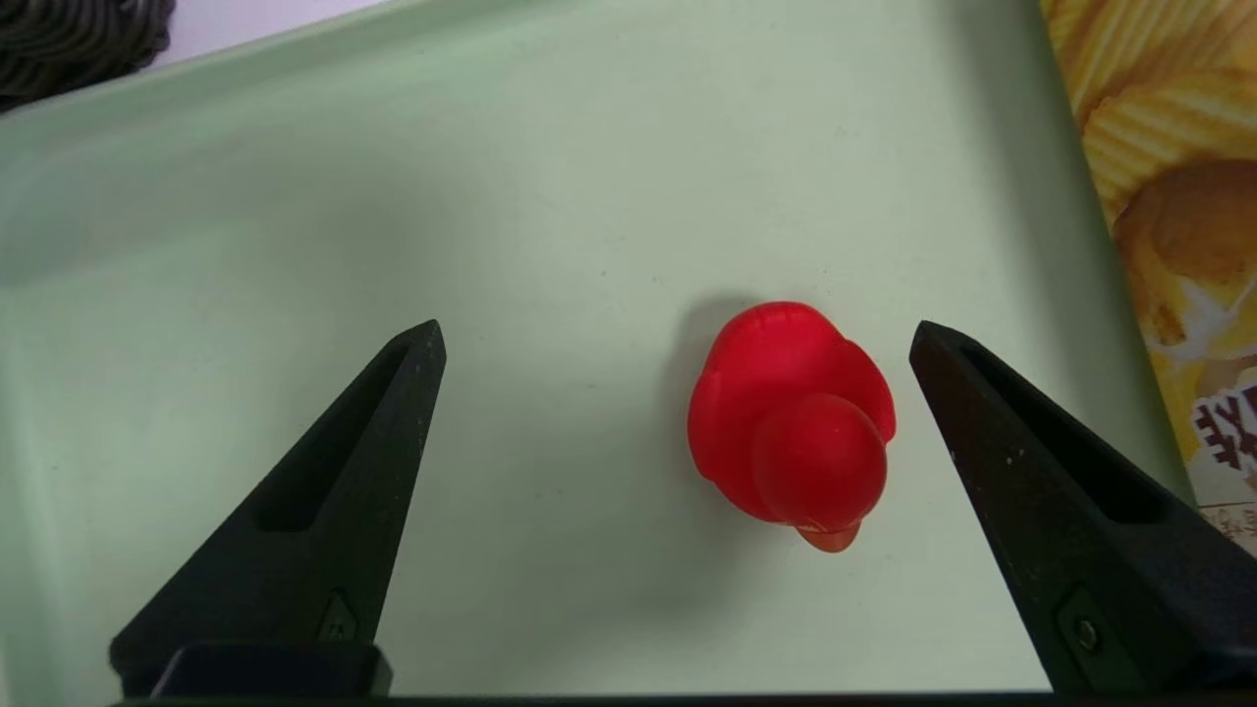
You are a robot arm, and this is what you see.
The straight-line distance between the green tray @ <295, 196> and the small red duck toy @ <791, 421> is 5.7 in.
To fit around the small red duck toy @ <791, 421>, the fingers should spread 1.7 in.
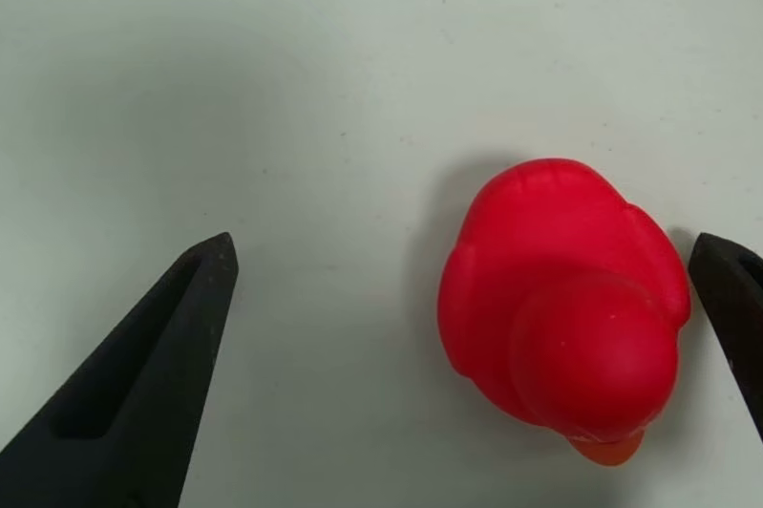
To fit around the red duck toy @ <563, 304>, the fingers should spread 1.7 in.
